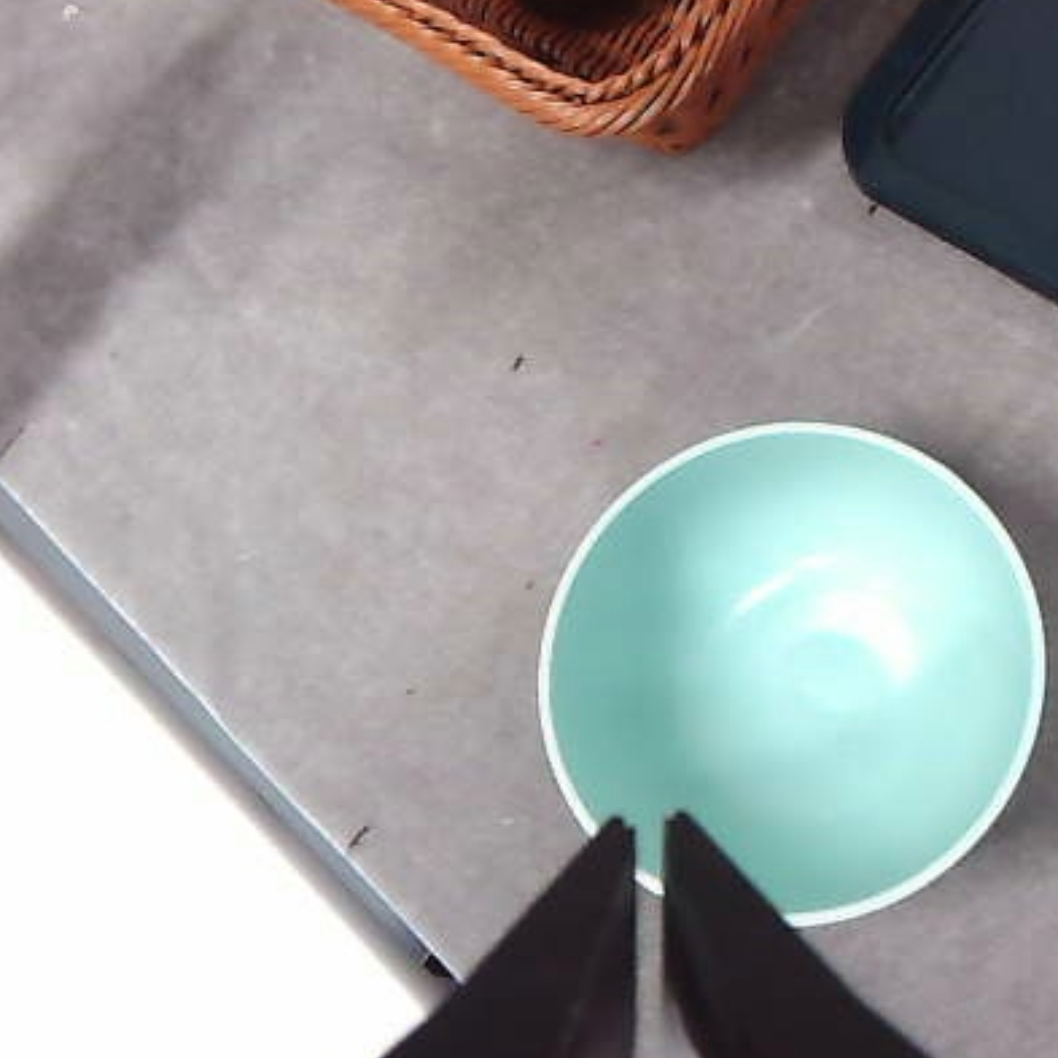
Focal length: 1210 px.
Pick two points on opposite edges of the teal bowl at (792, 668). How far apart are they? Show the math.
Real size ~ 11.8 cm
Opposite edges: (549, 608), (1037, 730)
Size in pixels = sqrt((1037 - 549)**2 + (730 - 608)**2) = 503 px
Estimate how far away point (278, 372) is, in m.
0.431
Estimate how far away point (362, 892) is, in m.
0.368
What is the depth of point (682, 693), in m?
0.332
